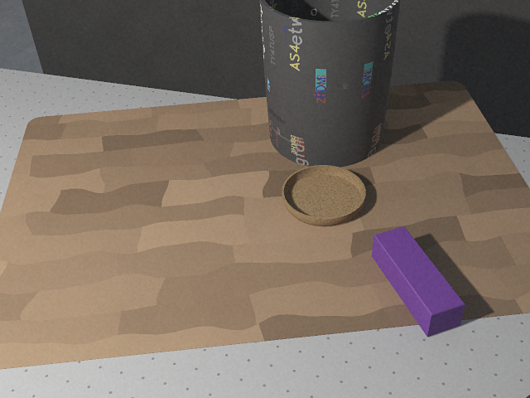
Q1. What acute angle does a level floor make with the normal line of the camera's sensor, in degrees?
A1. 41°

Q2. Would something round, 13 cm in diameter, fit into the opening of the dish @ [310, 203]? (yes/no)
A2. no

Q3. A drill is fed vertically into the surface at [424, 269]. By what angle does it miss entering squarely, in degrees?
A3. 0°

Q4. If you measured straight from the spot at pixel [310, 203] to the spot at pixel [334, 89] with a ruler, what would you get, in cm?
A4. 11 cm

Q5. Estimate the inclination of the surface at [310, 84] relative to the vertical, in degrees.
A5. 1°

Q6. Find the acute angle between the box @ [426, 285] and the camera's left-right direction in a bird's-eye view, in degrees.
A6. 70°

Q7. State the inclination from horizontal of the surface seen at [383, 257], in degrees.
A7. 90°

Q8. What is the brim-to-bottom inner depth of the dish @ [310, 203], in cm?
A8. 1 cm

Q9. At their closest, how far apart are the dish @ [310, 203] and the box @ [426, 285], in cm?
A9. 5 cm

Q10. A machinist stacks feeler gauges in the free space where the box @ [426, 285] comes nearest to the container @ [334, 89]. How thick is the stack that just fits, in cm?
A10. 13 cm

